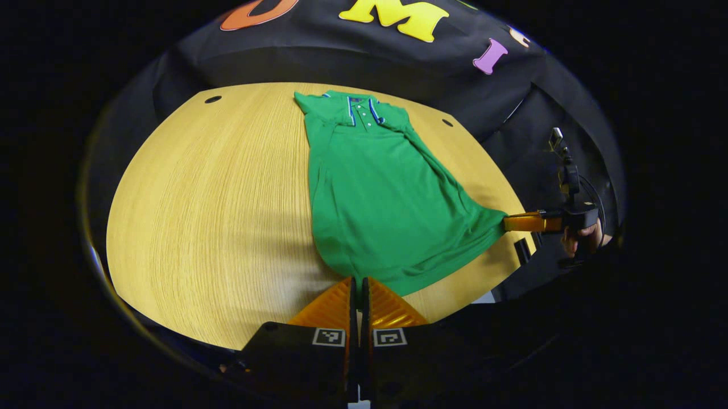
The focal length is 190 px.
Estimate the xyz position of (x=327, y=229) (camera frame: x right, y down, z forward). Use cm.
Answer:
(-4.1, 2.9, 20.9)

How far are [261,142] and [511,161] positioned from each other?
1038 mm

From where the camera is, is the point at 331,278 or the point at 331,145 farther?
the point at 331,145

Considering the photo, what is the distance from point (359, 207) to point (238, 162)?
0.20m

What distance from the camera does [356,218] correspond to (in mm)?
227

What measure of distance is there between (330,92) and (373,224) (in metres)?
0.45

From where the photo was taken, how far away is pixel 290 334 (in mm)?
61

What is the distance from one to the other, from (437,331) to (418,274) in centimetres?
15.1

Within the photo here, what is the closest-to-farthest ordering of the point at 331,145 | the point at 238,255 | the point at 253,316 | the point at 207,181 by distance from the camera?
the point at 253,316, the point at 238,255, the point at 207,181, the point at 331,145

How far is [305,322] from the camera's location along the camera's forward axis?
8.0 cm

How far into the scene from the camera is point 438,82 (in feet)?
1.67

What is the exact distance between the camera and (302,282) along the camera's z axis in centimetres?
17.3

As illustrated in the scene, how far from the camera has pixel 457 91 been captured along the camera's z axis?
1.788 ft

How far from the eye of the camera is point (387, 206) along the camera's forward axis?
9.85 inches

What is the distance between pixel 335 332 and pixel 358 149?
296 mm

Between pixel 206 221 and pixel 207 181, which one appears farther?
pixel 207 181

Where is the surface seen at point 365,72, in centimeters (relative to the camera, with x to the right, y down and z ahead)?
(1.3, -53.3, 46.0)

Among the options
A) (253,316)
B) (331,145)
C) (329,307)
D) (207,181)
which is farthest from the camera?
(331,145)

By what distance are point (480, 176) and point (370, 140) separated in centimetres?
31.3

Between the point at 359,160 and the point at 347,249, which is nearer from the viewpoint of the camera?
the point at 347,249

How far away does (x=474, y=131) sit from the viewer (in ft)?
2.60

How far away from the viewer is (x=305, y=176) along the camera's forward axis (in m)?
0.25

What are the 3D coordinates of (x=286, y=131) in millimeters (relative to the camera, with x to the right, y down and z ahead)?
(-141, -162, 290)
